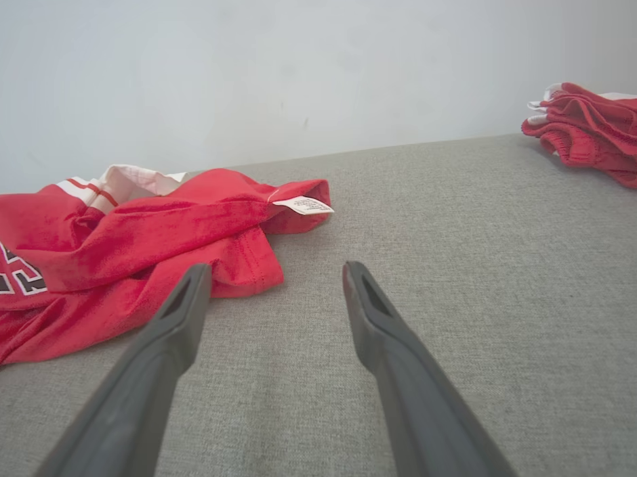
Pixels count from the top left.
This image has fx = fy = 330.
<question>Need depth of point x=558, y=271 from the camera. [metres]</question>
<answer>0.199 metres</answer>
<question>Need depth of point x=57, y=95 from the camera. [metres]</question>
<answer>0.575 metres</answer>
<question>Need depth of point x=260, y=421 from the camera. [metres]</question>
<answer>0.147 metres</answer>
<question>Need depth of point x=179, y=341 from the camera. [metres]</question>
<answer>0.078 metres</answer>
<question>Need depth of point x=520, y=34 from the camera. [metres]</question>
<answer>0.479 metres</answer>
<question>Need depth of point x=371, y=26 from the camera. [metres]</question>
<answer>0.490 metres</answer>
